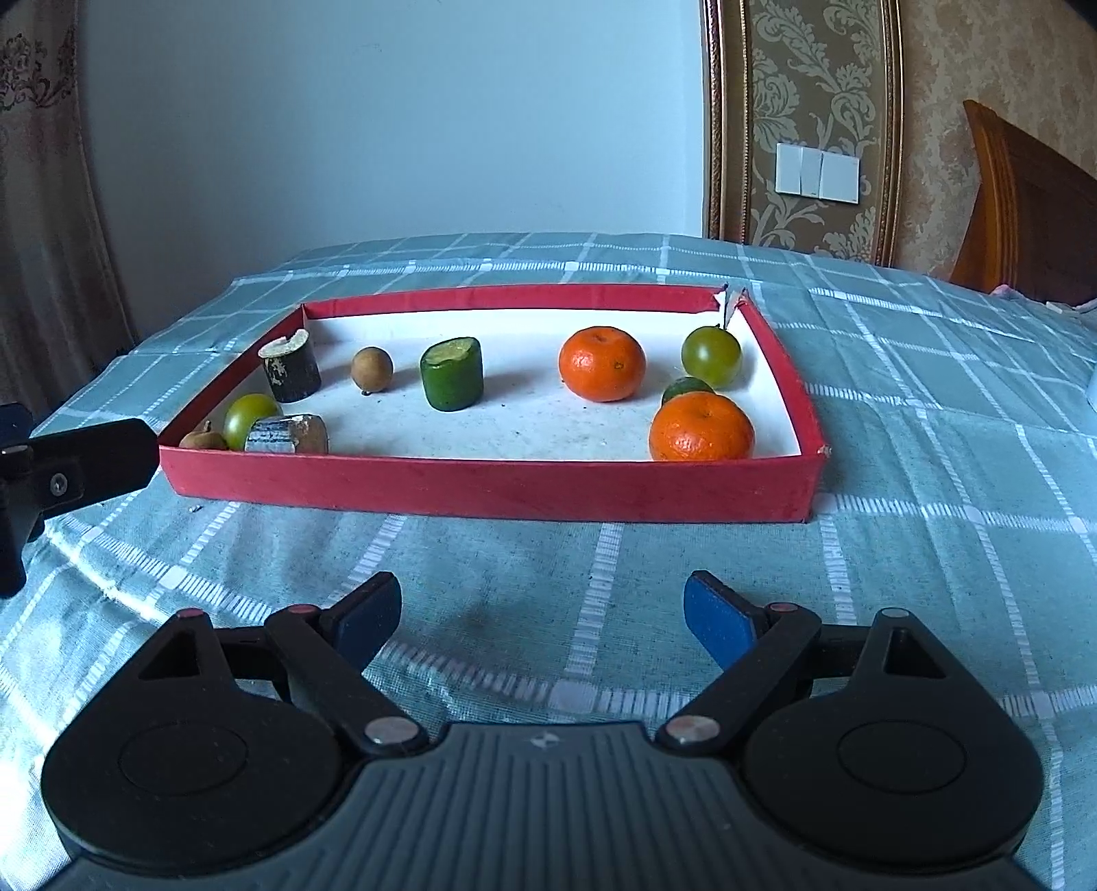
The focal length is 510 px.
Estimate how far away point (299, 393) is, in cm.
29.2
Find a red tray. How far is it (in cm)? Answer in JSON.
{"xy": [520, 323], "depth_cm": 34.1}
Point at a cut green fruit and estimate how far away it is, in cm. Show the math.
Location: (451, 369)
Opposite edges: (448, 340), (455, 410)
Size in the image = √((455 - 448)² + (410 - 340)²) = 70 px
Physical size ≈ 3.8 cm
Depth = focal length × physical size / size in the image = 510 × 3.8 / 70 = 27.7 cm
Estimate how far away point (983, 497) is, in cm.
19.2
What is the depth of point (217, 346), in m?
0.397
